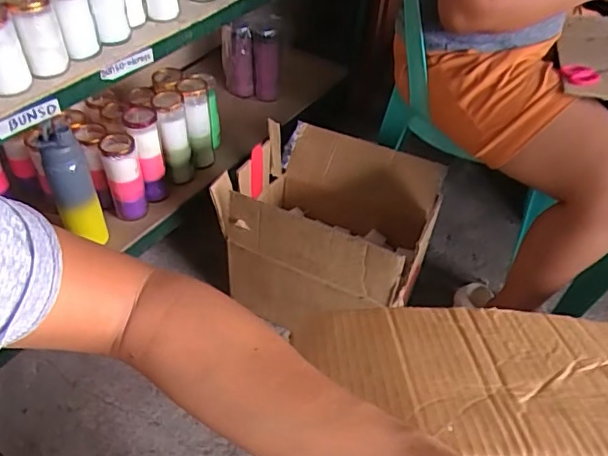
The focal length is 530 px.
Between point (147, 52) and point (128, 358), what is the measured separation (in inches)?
29.73

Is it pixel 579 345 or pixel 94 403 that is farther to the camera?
pixel 94 403

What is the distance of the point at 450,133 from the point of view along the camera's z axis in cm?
106.9

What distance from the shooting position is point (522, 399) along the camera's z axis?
36.5 centimetres

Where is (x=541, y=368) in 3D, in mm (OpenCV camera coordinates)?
(173, 103, 396)

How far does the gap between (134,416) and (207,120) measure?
699mm

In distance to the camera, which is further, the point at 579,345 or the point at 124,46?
the point at 124,46

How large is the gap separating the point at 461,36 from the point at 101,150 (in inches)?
29.64

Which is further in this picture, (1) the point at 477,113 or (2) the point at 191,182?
(2) the point at 191,182

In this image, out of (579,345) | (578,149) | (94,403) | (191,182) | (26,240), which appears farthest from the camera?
(191,182)

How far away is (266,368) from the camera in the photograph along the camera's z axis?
0.32 metres

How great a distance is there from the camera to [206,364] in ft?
1.04

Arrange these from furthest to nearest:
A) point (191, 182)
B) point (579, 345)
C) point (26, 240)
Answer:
point (191, 182) → point (579, 345) → point (26, 240)

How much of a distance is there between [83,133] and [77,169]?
0.18m

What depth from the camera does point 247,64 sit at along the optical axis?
1582 mm

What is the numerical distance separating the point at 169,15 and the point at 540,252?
84.2 cm

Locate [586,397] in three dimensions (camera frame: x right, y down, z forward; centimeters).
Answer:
(19.5, 11.7, 37.5)

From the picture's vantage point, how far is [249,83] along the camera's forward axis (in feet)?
5.36

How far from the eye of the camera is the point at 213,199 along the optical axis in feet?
3.52

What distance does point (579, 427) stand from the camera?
0.35m

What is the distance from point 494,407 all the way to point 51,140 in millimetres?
916

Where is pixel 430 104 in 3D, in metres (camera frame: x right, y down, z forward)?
(0.252, -0.246, 1.074)

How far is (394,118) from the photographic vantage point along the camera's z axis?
47.74 inches
